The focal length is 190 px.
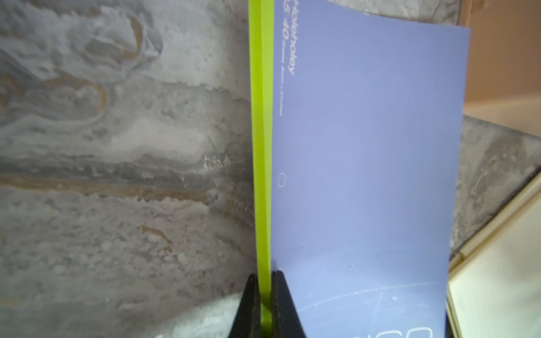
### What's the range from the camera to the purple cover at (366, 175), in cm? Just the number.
11

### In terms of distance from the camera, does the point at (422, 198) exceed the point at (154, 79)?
yes

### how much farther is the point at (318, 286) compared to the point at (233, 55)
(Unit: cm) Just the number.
3

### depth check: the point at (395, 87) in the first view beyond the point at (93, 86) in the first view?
yes

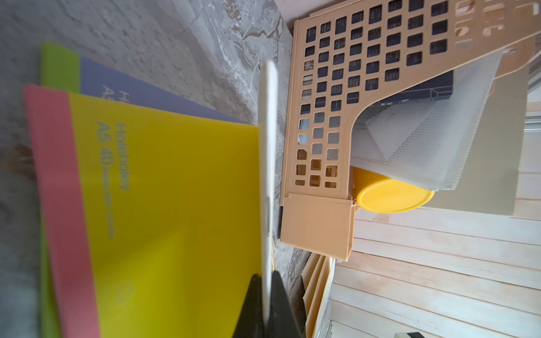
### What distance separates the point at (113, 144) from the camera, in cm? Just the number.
8

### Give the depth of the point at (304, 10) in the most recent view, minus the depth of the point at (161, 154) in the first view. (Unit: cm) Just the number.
20

